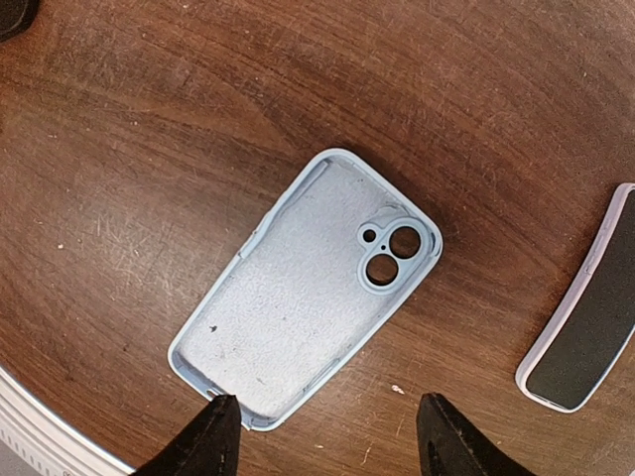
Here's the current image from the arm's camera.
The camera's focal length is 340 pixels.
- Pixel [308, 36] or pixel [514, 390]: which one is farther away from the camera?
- pixel [514, 390]
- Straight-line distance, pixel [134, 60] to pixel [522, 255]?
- approximately 24.1 cm
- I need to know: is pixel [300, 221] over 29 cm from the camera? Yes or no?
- no
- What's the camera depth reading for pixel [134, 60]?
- approximately 15.0 cm
